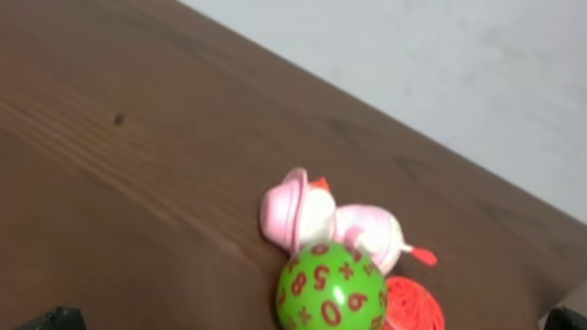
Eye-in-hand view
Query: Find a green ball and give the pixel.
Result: 332,299
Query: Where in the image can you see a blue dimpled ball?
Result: Not visible
